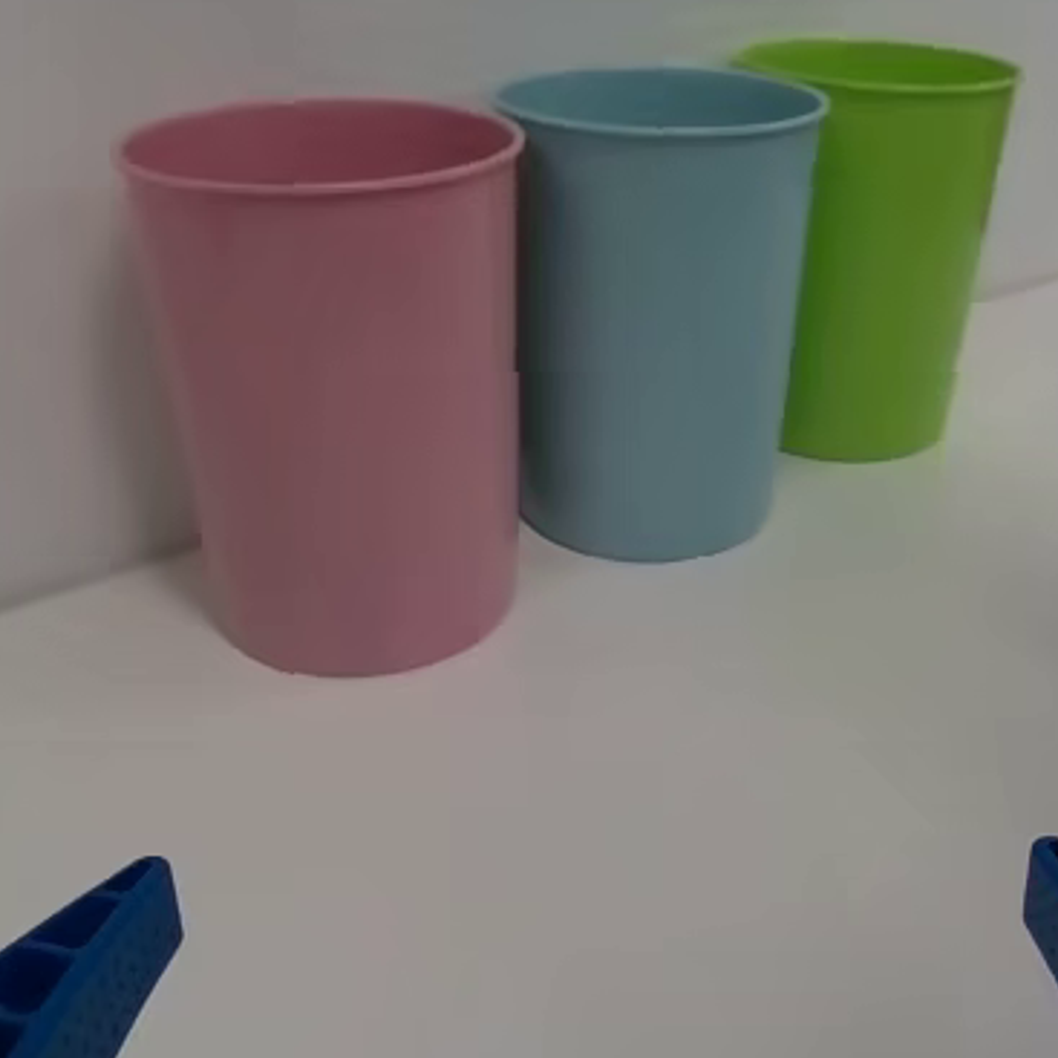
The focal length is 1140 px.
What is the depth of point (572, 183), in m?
0.513
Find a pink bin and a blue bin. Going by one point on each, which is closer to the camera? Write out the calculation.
Pink bin: at (341, 335), depth: about 43.7 cm
Blue bin: at (661, 258), depth: about 52.1 cm
Compare the depths: 43.7 < 52.1
Closer to the camera: pink bin
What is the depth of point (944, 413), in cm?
73.6
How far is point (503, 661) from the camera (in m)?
0.535
